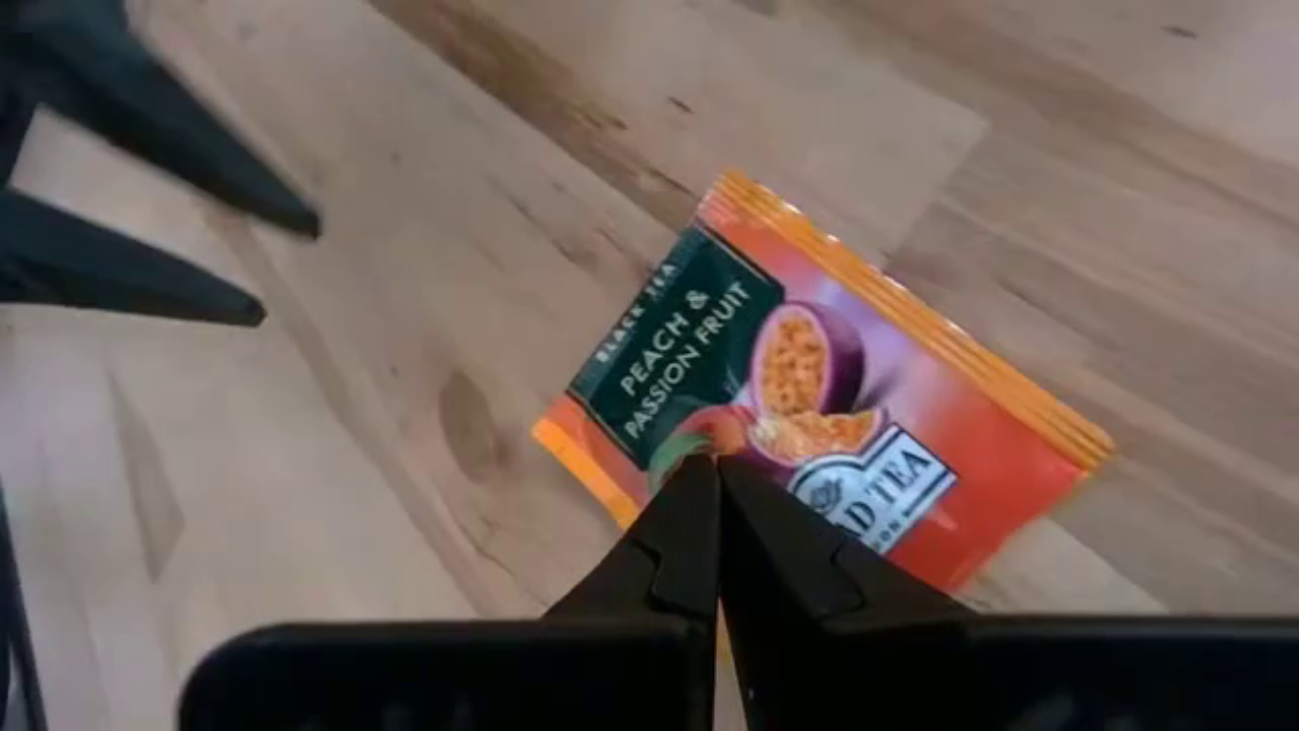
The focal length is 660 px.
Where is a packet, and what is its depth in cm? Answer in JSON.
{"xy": [774, 358], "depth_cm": 11.2}
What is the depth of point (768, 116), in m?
0.12
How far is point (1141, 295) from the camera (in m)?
0.09
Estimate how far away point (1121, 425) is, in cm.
8.8
